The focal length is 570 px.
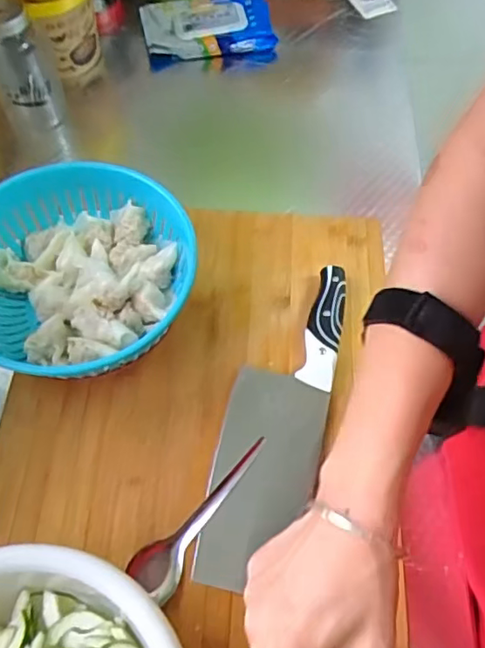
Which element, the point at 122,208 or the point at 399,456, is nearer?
the point at 399,456

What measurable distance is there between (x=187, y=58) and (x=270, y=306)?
0.394 m

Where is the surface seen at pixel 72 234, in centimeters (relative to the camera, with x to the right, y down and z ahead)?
(-16.6, -8.8, 56.1)

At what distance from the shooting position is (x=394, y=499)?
0.958ft

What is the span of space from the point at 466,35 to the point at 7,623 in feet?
3.648

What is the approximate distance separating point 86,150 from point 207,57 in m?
0.213

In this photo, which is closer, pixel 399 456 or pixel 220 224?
pixel 399 456

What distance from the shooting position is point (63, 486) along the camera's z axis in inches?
19.81

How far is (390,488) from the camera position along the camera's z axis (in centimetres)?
29.4

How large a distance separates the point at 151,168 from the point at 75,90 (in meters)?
0.168

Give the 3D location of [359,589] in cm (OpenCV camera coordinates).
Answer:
(5.6, 12.6, 27.8)

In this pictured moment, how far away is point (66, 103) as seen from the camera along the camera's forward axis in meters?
0.755

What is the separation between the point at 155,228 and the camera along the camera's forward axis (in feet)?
1.881

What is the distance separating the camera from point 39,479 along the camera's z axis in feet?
1.664

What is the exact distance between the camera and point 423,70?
1.072 metres

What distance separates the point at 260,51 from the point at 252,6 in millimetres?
62

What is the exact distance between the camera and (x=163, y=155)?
87.7 cm

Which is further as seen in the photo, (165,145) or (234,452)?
(165,145)

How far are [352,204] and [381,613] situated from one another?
750mm

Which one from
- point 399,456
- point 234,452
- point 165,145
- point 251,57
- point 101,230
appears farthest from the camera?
point 165,145

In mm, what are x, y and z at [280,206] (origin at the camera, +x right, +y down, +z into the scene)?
(64, -197, 951)

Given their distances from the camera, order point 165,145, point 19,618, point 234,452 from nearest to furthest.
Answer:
point 19,618
point 234,452
point 165,145

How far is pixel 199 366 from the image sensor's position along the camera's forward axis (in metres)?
0.547
